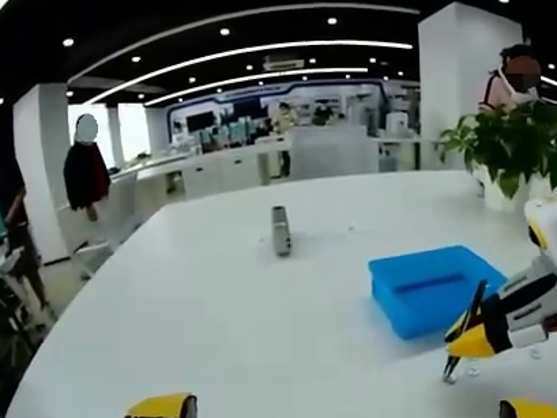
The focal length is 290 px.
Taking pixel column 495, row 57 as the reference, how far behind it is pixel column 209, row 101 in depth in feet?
From the viewpoint, pixel column 209, row 101 is farther than pixel column 495, row 57 by approximately 10.8 ft.
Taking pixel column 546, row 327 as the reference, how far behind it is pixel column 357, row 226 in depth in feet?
From the viewpoint, pixel column 357, row 226 is farther than pixel column 546, row 327 by approximately 1.7 ft.
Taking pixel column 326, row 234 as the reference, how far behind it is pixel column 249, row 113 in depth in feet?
From the viewpoint, pixel column 249, row 113 is farther than pixel column 326, row 234 by approximately 15.5 ft.
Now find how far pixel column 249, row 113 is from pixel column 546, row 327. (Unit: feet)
As the crow flies, pixel column 546, row 327 to pixel column 249, row 113 is 18.4 ft.
